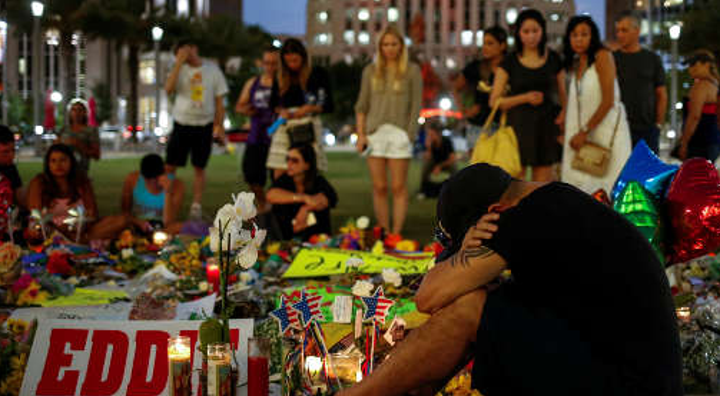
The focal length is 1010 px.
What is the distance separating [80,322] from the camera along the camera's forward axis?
421 cm

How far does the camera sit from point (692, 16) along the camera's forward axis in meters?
54.9

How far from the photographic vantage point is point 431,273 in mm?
3127

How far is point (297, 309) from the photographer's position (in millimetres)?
3998

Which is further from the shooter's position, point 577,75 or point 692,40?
point 692,40

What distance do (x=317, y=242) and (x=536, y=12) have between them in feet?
8.49

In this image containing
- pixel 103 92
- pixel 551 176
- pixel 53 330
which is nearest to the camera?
pixel 53 330

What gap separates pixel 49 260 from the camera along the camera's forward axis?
6836 millimetres

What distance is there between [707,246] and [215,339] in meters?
2.12

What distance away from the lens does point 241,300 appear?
528 cm

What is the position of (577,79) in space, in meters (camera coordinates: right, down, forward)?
(1.66, -0.91, 7.65)

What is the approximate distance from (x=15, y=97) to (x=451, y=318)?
76675 millimetres

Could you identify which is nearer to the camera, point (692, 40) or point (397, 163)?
point (397, 163)

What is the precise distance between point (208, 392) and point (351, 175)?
58.9 feet

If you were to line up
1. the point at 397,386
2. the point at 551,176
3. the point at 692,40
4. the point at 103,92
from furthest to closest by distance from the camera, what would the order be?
1. the point at 103,92
2. the point at 692,40
3. the point at 551,176
4. the point at 397,386

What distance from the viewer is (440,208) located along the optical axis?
3.24 m

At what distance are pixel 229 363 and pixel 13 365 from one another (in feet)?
3.37

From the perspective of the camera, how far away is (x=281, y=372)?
13.0ft

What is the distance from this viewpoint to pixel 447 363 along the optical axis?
316cm

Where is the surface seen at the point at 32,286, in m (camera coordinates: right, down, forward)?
(-1.86, 0.50, 5.78)

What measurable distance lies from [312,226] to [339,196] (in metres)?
6.66

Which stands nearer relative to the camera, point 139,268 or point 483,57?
point 139,268

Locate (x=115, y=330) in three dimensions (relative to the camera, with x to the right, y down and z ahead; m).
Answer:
(-1.00, 0.55, 4.15)
